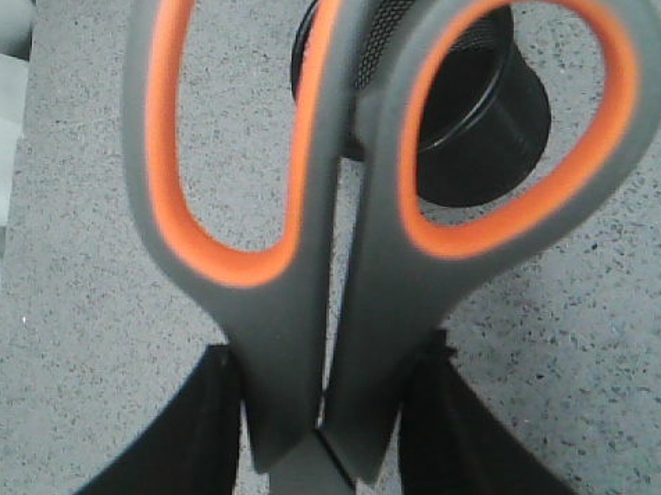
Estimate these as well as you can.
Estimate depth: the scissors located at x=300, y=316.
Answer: Around 11.2 cm.
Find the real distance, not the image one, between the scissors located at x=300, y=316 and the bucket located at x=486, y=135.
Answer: Around 17.1 cm.
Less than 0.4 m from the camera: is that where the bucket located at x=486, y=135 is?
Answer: Yes.
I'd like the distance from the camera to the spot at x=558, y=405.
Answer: Around 29.7 cm.
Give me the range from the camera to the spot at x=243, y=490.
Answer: Around 36.2 cm.
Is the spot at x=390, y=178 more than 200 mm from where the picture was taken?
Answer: No.
